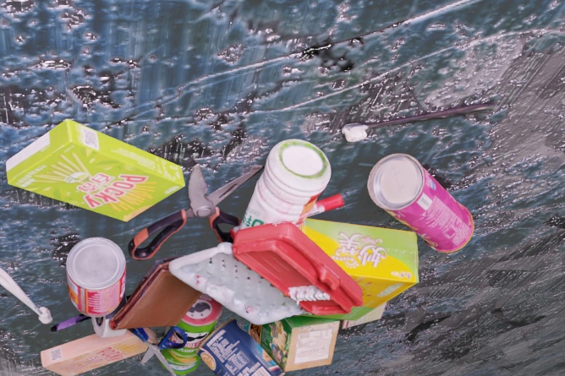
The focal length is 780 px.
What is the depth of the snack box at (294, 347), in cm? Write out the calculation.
Endpoints: (250, 334), (340, 321)
True size ≈ 13.5 cm
Apparent size = √((340 − 250)² + (334 − 321)²) = 91 px
Distance = focal length × true size / apparent size = 780 × 13.5 / 91 = 115.7 cm
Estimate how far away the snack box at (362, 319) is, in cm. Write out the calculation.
Endpoints: (341, 328), (385, 309)
True size ≈ 8.3 cm
Apparent size = √((385 − 341)² + (328 − 309)²) = 48 px
Distance = focal length × true size / apparent size = 780 × 8.3 / 48 = 134.9 cm
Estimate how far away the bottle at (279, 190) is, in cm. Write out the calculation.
Endpoints: (238, 229), (324, 154)
True size ≈ 12.7 cm
Apparent size = √((324 − 238)² + (229 − 154)²) = 114 px
Distance = focal length × true size / apparent size = 780 × 12.7 / 114 = 86.9 cm
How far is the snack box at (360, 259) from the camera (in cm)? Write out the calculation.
Endpoints: (306, 235), (416, 235)
True size ≈ 14.4 cm
Apparent size = 416 − 306 = 110 px
Distance = focal length × true size / apparent size = 780 × 14.4 / 110 = 102.1 cm
